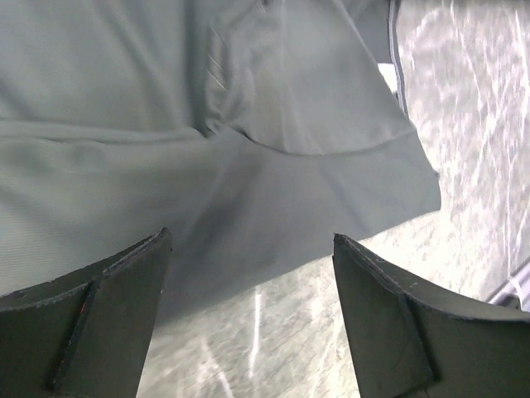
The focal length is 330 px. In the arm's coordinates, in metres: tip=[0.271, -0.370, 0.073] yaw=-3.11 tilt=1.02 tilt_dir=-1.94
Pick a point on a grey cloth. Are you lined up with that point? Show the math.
Grey cloth: at (242, 124)
Spot straight below the gripper: (204, 231)
Gap right in the image ≈ 0.024 m
Gap up in the image ≈ 0.068 m
Image right, in the arm's axes = (cos(yaw), sin(yaw)) = (cos(-3.11), sin(-3.11)) = (-1.000, -0.032)
Image up, in the arm's axes = (-sin(yaw), cos(yaw)) = (0.032, -1.000)
Move = gap right · image right + gap up · image up = 0.024 · (-1.000, -0.032) + 0.068 · (0.032, -1.000) = (-0.022, -0.069) m
Goal = tip + move = (0.271, -0.370) + (-0.022, -0.069) = (0.249, -0.439) m
Length of the move = √((-0.022)² + (-0.069)²) = 0.072 m
Lined up (within 0.02 m)? 0.072 ≥ 0.02, so no
